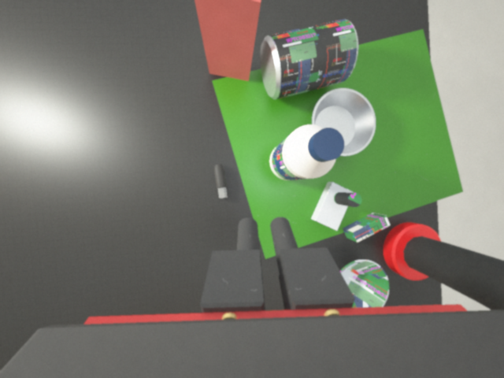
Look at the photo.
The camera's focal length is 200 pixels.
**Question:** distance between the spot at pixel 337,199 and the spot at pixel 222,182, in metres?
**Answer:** approx. 0.17m

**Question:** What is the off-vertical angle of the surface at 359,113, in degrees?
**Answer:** approx. 26°

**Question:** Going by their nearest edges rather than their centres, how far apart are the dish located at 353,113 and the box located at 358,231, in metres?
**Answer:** approx. 0.10m

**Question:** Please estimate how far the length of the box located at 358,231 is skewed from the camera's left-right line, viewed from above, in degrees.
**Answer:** approx. 25°

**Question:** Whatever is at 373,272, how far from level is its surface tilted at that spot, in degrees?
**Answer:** approx. 49°

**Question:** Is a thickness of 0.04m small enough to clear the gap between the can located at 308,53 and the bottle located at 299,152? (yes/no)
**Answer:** yes

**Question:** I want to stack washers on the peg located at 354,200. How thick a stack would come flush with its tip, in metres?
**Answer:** approx. 0.04m

